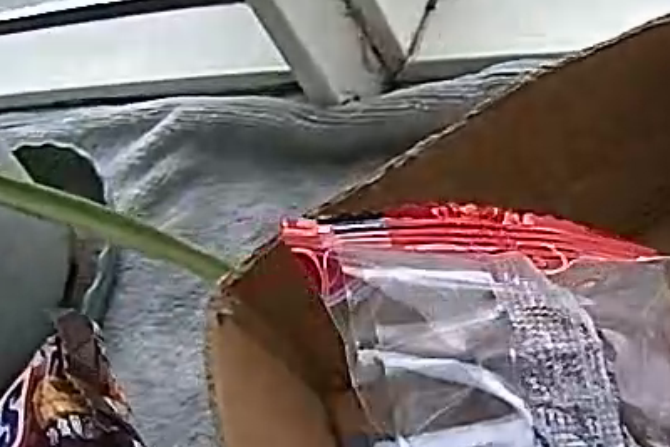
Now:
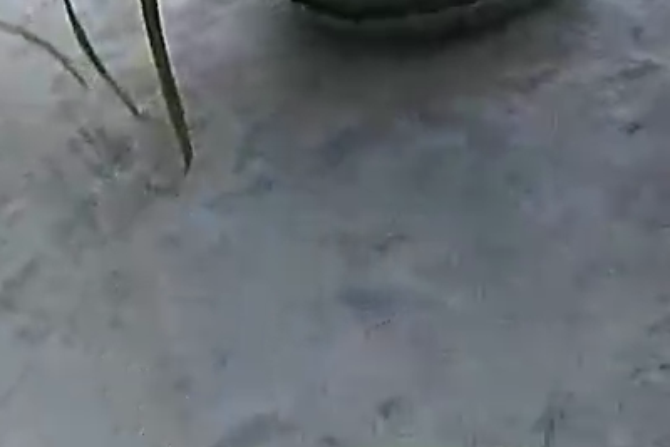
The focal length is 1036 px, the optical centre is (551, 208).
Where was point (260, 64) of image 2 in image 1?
out of view
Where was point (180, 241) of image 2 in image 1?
out of view
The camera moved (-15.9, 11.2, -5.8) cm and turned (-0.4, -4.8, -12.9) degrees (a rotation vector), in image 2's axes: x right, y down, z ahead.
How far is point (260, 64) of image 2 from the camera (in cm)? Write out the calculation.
Same point in image 1: out of view, so can't triangulate
Depth ≈ 42.6 cm
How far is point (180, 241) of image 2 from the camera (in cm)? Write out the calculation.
Same point in image 1: out of view, so can't triangulate
Depth ≈ 36.7 cm
